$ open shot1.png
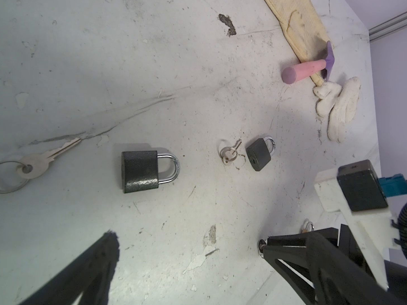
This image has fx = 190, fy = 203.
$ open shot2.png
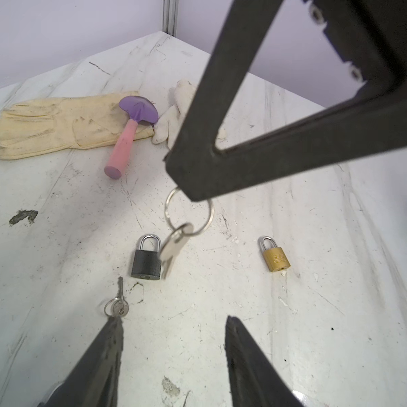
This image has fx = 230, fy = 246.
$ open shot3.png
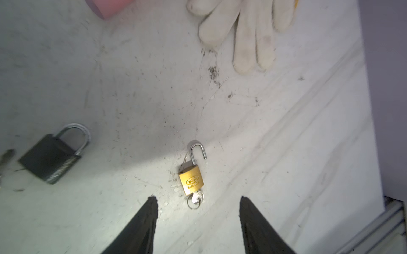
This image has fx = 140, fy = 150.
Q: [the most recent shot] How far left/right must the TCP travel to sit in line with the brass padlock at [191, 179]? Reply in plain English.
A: The arm's lateral step to align the jaws with the brass padlock at [191, 179] is 0.8cm to the left.
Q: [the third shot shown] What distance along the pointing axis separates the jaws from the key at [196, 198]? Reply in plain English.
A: For the fingertips to be even with the key at [196, 198], the arm must advance 5.7cm.
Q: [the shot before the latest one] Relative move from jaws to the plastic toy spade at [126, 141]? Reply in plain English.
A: To land the fingertips on the plastic toy spade at [126, 141], translate the gripper 7.1cm to the left, 0.7cm up and 28.8cm forward.
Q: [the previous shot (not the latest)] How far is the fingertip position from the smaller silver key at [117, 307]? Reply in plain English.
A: The distance from the fingertips to the smaller silver key at [117, 307] is 16.5cm.
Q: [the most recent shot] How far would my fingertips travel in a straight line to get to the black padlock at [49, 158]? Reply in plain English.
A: Straight-line range from the fingertips to the black padlock at [49, 158]: 13.3cm.
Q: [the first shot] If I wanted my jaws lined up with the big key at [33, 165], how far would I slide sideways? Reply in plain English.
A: The side-to-side move that centers the gripper on the big key at [33, 165] is 12.2cm to the left.
